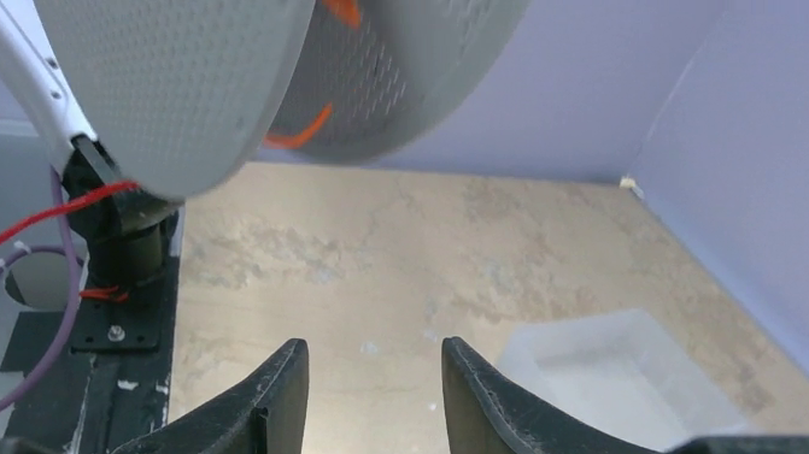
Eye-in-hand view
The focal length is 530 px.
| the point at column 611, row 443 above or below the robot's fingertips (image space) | below |
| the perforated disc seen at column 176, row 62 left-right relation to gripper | left |
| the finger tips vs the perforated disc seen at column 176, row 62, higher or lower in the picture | lower |
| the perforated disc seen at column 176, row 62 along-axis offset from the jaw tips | 42 mm |
